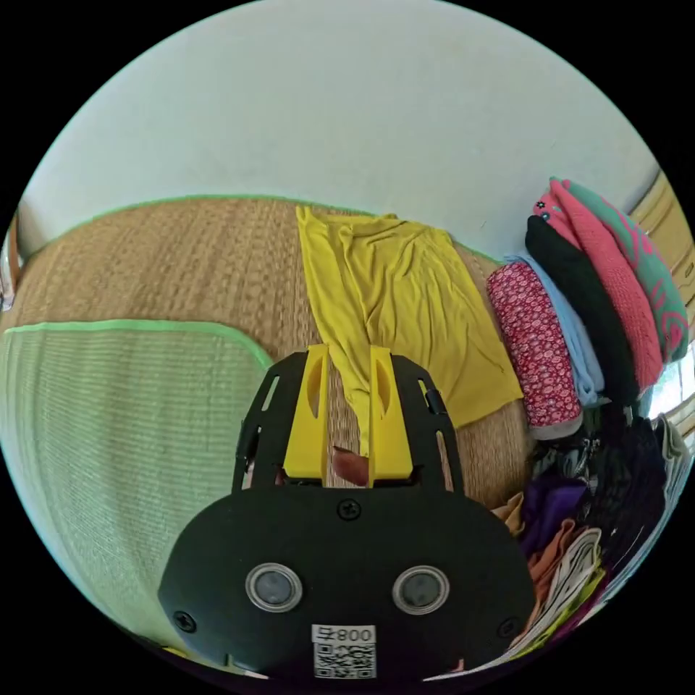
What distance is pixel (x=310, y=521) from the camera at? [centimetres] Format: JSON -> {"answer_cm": 4.1}
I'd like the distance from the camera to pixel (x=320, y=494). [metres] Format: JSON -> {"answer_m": 0.047}
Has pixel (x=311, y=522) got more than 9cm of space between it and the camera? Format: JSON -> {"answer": false}
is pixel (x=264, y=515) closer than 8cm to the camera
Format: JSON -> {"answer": true}
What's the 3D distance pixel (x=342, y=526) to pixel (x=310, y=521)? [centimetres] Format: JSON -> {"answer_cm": 0.8}
